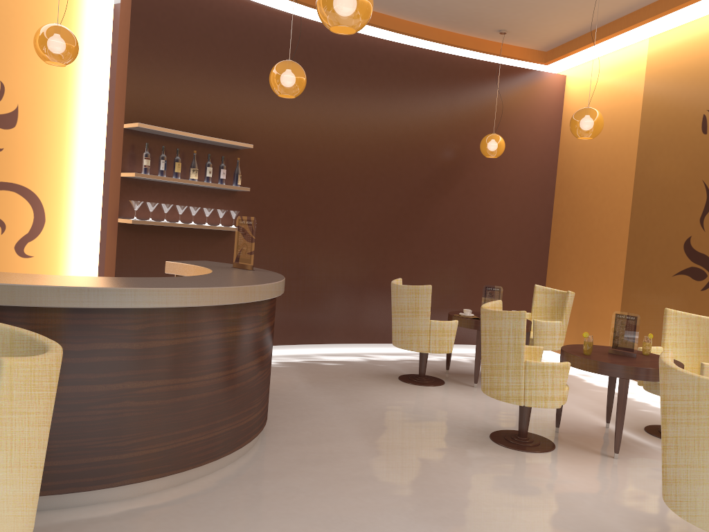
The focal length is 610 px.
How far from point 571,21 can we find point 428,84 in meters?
1.76

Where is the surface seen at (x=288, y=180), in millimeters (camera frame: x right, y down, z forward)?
(-745, -964, 6921)

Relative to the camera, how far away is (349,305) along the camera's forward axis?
746 centimetres

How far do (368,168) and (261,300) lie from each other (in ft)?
13.2

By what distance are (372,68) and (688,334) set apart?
4474mm

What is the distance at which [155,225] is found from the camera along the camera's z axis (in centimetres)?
597

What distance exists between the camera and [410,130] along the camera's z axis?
7.63m

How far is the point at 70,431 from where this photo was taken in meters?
2.95

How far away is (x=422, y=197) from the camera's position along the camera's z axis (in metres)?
7.76

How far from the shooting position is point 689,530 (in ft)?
10.9

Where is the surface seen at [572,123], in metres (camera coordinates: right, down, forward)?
(2.01, -1.31, 5.66)

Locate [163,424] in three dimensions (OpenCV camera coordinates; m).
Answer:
(-1.00, 0.83, 3.21)

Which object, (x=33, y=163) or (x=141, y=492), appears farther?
(x=33, y=163)

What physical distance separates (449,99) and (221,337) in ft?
17.6

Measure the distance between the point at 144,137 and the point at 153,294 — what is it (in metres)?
3.22

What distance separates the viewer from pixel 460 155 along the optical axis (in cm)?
791

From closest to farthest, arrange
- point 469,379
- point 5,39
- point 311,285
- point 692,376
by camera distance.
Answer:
1. point 692,376
2. point 5,39
3. point 469,379
4. point 311,285

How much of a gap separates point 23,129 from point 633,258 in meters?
6.36

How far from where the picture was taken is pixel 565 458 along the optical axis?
4.32m

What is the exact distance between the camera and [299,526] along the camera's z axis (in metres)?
3.01

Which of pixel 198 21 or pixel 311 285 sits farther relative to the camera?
pixel 311 285

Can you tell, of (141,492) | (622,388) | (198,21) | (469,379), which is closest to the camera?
(141,492)
